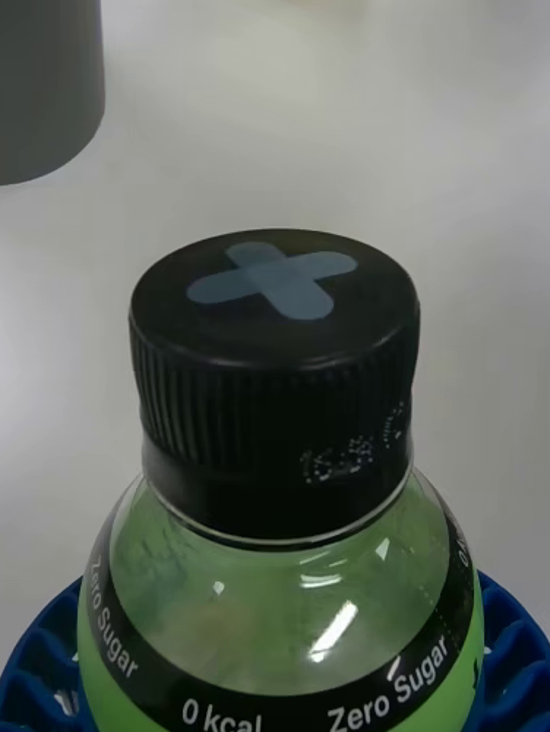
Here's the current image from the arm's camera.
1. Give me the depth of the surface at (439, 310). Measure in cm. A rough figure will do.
42cm.
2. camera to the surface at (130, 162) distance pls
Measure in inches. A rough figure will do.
16in.
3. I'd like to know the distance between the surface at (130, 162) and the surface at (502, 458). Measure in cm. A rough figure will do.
33cm.
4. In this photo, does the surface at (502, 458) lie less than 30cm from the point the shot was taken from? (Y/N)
N.
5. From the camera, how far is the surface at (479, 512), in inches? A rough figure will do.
15in.
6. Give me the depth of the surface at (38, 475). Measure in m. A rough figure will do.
0.34m.
